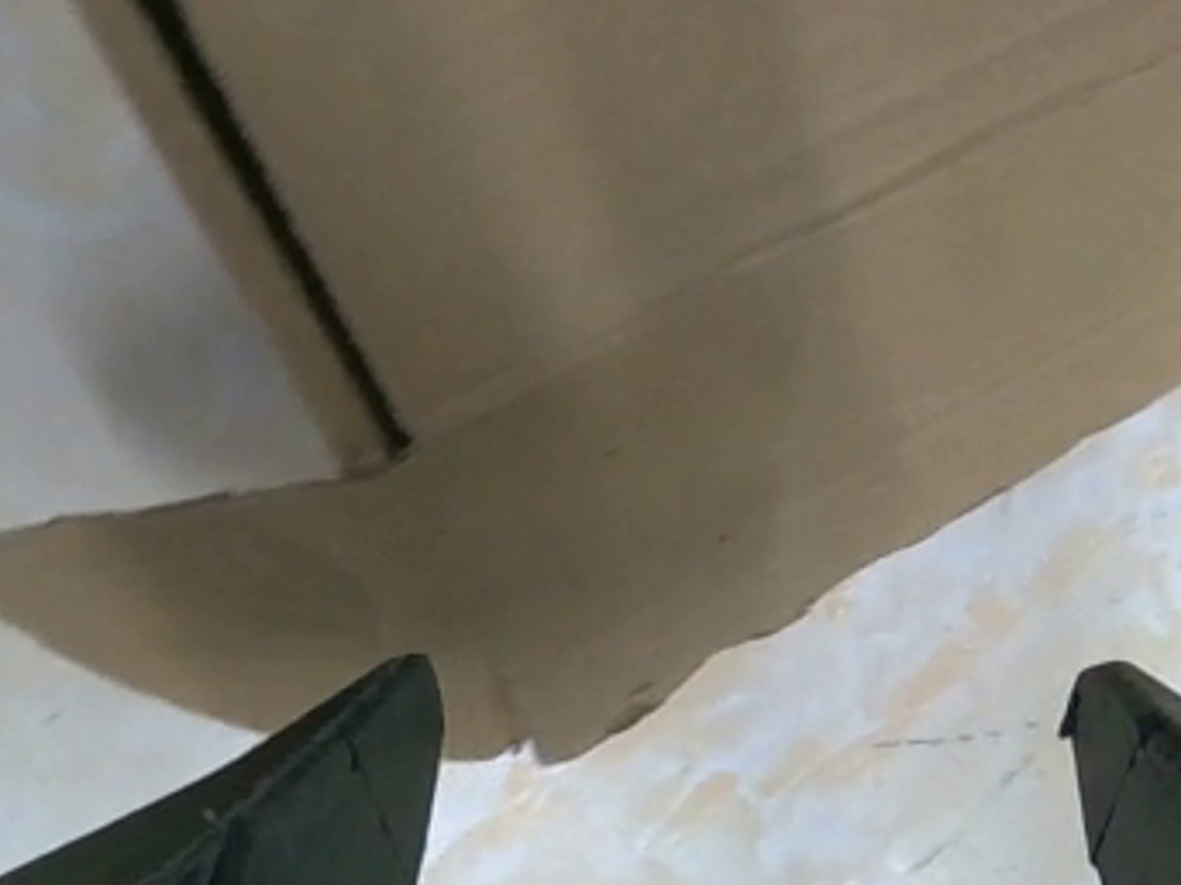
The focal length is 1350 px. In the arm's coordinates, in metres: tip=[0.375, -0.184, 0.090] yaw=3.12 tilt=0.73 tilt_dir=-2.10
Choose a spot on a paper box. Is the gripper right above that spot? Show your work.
Paper box: at (855, 111)
Going straight down, the gripper lands at: (592, 538)
Gap right in the picture ~ 0.016 m
Gap up in the picture ~ 0.063 m
Picture right, in the arm's axes = (cos(yaw), sin(yaw)) = (cos(3.12), sin(3.12)) = (-1.000, 0.022)
Picture up, in the arm's axes = (-sin(yaw), cos(yaw)) = (-0.022, -1.000)
Move = gap right * picture right + gap up * picture up = 0.016 * (-1.000, 0.022) + 0.063 * (-0.022, -1.000) = (-0.017, -0.063) m
New position = tip + move = (0.375, -0.184) + (-0.017, -0.063) = (0.358, -0.247) m
Length of the move = sqrt((-0.017)**2 + (-0.063)**2) = 0.065 m
Lined up (within 0.02 m)? 0.065 >= 0.02, so no
